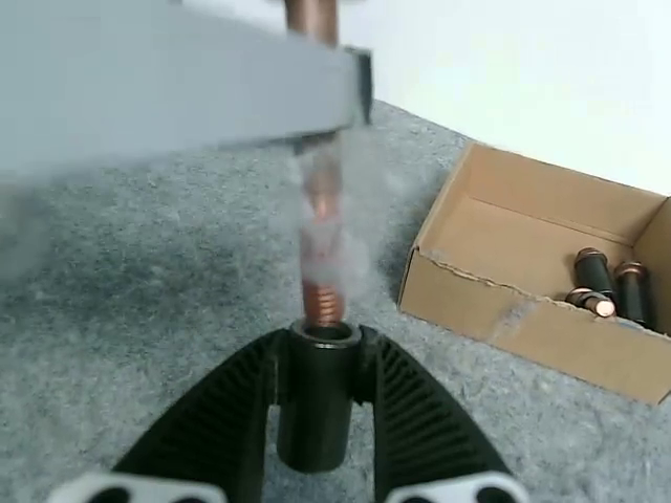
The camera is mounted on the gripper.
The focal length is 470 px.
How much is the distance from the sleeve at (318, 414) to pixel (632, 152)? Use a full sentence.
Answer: From the sleeve at (318, 414) to pixel (632, 152) it is 16 in.
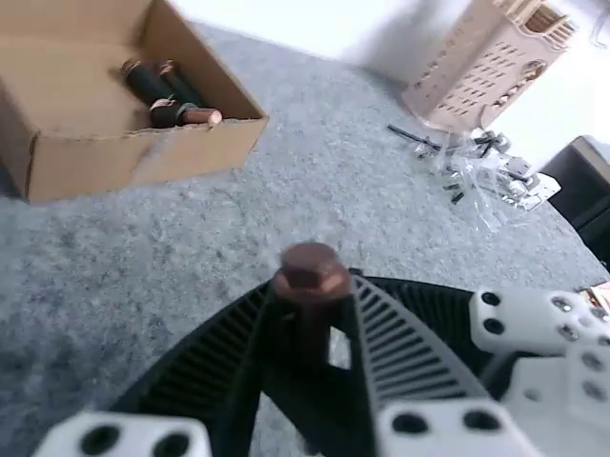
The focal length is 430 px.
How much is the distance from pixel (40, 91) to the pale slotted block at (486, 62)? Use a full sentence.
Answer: From pixel (40, 91) to the pale slotted block at (486, 62) it is 19 in.
